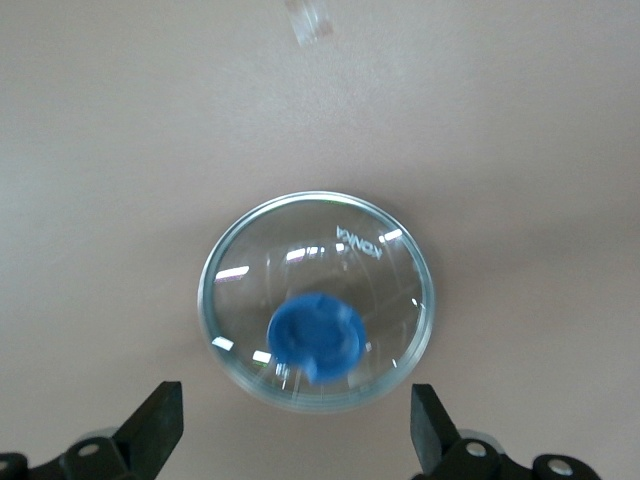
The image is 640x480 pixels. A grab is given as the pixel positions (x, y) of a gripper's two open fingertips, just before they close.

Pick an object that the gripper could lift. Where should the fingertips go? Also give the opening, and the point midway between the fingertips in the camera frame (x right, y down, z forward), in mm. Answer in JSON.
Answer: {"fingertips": [[256, 319], [376, 323]], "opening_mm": 84, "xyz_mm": [-5, 54, 273]}

